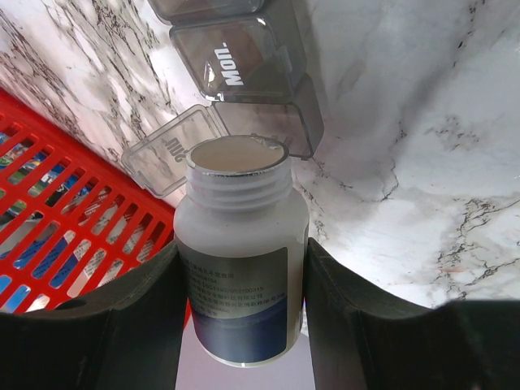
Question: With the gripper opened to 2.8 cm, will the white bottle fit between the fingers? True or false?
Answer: False

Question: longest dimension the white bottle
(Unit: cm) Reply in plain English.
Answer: Maybe 9.2 cm.

